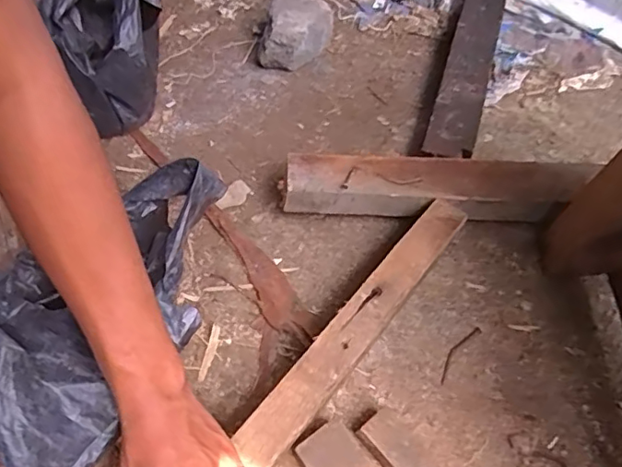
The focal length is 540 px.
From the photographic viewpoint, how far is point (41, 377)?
1.263ft

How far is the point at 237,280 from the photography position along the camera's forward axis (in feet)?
1.900

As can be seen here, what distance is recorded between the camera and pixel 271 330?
1.811 ft

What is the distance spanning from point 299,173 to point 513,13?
0.488 metres

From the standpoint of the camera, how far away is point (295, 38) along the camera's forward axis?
27.92 inches

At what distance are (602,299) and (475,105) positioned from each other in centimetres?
25.8

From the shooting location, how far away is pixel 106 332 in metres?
0.362

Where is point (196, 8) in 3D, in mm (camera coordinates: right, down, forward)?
(-180, -352, 831)

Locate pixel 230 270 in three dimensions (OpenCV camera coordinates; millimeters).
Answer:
(-88, 41, 585)

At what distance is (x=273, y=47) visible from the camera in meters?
0.720

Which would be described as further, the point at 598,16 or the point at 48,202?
the point at 598,16

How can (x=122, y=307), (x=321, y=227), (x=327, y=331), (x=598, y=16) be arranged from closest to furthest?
(x=122, y=307) < (x=327, y=331) < (x=321, y=227) < (x=598, y=16)

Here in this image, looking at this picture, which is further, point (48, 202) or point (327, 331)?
point (327, 331)

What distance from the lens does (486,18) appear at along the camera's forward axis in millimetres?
767

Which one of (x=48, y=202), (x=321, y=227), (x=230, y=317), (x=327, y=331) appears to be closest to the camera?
(x=48, y=202)

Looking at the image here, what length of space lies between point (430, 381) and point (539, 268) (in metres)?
0.179

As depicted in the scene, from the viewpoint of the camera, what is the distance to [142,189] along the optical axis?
0.479 m

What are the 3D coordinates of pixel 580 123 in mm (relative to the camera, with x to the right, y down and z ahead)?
(339, -141, 732)

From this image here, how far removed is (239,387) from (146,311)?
0.167 metres

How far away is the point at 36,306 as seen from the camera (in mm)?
430

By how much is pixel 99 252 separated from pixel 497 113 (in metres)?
0.567

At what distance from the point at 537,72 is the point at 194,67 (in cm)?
46.6

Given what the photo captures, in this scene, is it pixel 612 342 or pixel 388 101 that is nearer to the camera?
pixel 612 342
